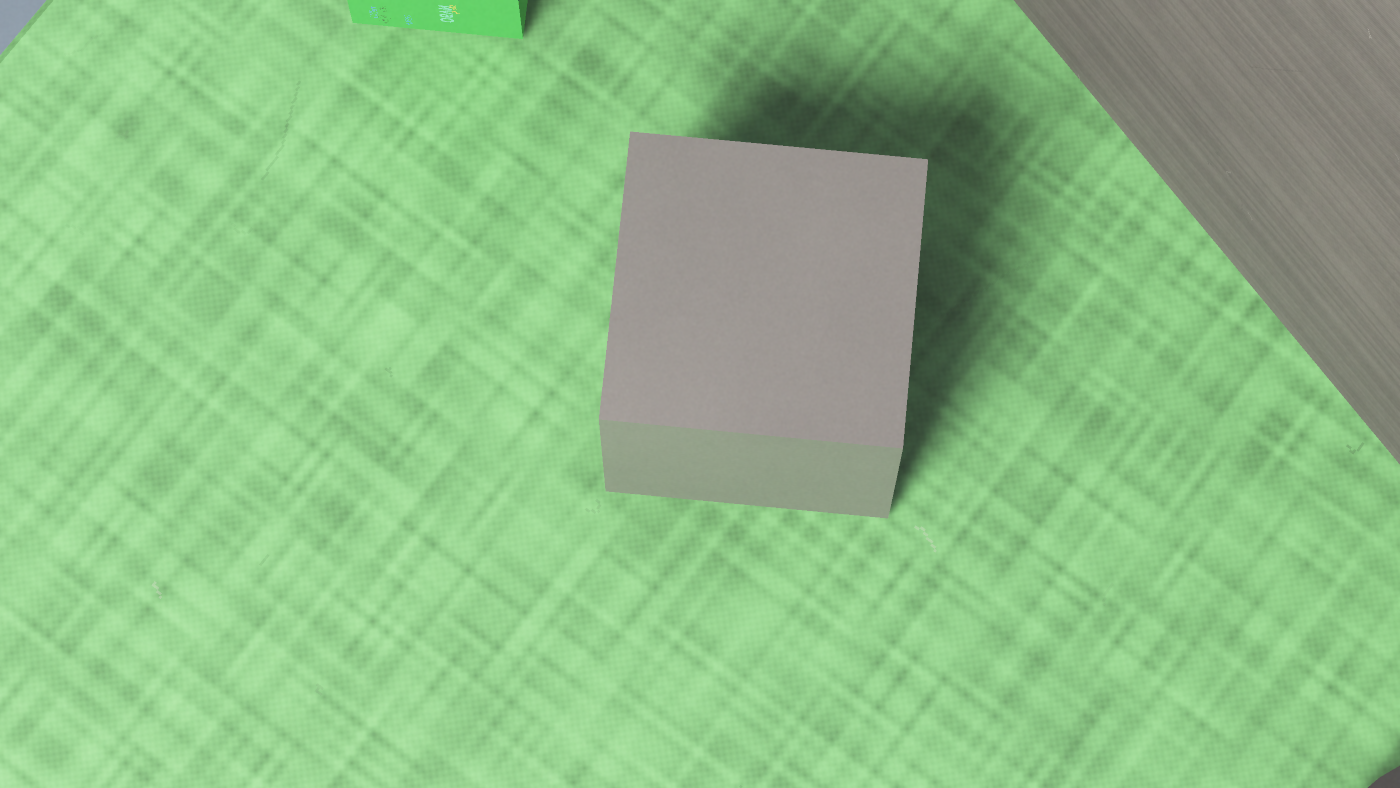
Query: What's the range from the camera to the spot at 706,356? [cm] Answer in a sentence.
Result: The camera depth at the spot at 706,356 is 75 centimetres.
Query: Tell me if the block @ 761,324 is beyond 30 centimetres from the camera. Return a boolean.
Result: true
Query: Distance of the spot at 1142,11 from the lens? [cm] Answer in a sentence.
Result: From where the picture was taken, the spot at 1142,11 is about 76 centimetres away.
